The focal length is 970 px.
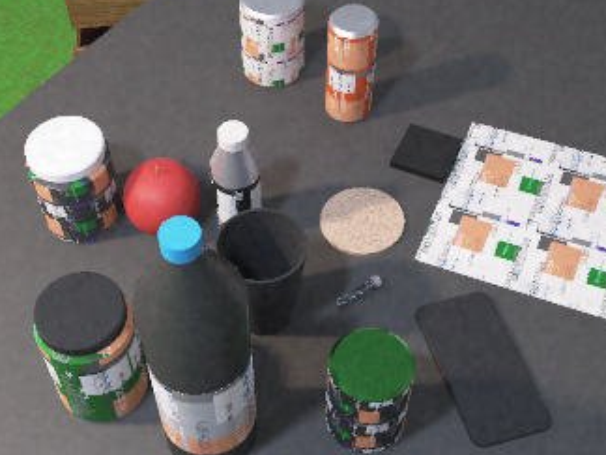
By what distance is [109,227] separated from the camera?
105.5cm

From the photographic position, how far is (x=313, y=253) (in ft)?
3.44

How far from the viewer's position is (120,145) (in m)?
1.15

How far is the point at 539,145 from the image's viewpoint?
1.14 m

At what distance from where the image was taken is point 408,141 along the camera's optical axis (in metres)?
1.13

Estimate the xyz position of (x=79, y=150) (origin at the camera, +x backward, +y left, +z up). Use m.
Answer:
(-0.985, 0.228, 0.079)

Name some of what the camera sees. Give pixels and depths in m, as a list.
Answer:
- can [350,62]: 1.087 m
- bottle [197,349]: 0.714 m

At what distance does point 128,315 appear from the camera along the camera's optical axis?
2.806ft

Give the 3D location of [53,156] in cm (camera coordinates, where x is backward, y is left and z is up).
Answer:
(-98.0, 25.4, 7.3)

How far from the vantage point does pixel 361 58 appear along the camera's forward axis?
1.09 m

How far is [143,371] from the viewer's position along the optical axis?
0.92 m

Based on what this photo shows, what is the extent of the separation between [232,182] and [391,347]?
0.815 feet

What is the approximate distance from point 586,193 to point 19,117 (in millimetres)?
662

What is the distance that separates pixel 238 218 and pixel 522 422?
1.074 ft
